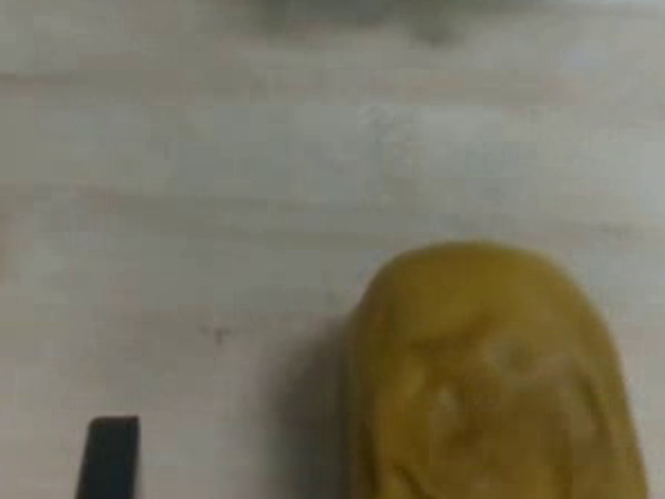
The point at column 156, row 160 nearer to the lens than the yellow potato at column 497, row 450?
no
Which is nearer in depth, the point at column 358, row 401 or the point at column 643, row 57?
That would be the point at column 358, row 401.
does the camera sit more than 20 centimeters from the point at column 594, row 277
yes
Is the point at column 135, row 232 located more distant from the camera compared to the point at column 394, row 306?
yes
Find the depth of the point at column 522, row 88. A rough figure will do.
29 centimeters, roughly.
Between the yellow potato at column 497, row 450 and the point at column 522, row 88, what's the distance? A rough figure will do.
Straight line: 10 centimeters.
